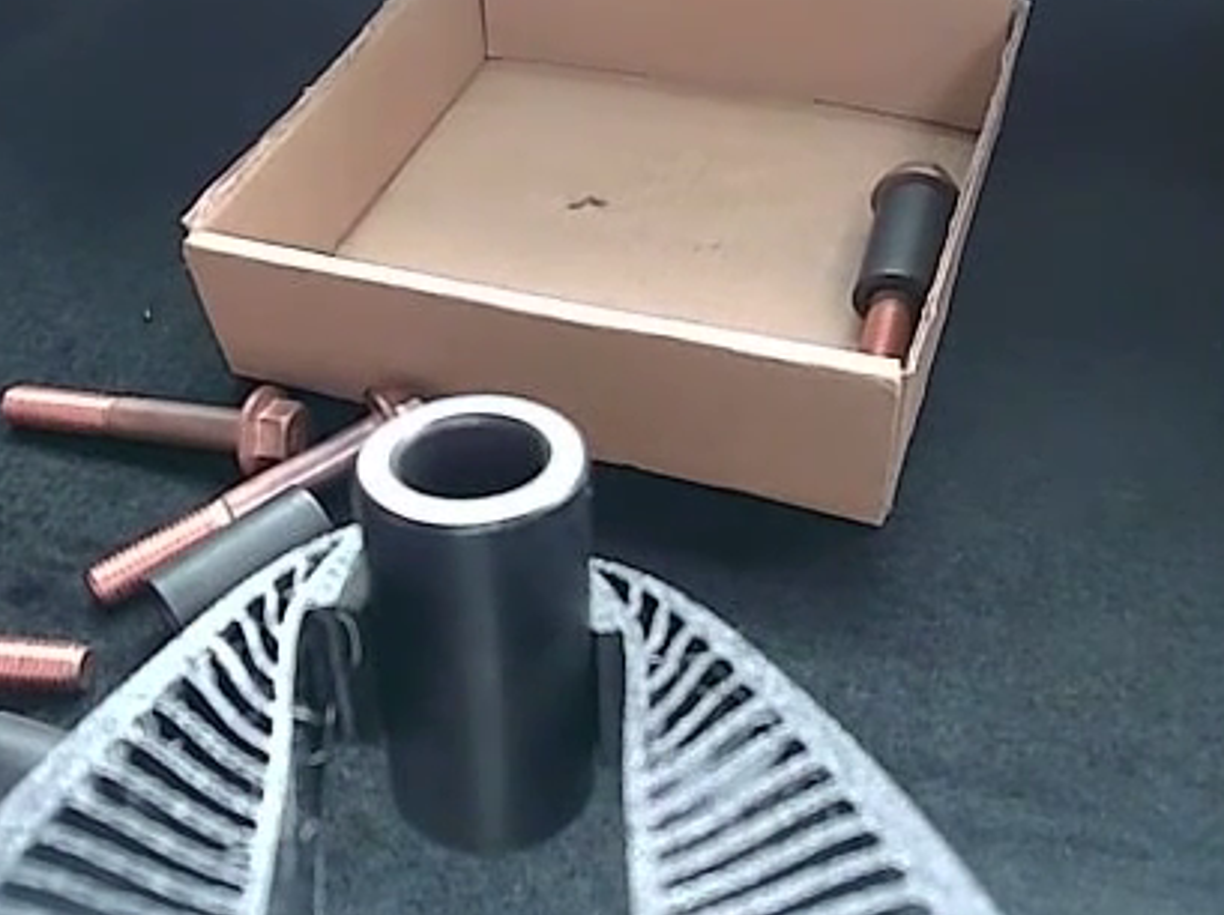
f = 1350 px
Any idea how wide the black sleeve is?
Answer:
I'd estimate 0.020 meters.
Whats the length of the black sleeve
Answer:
I'd say 0.042 meters.
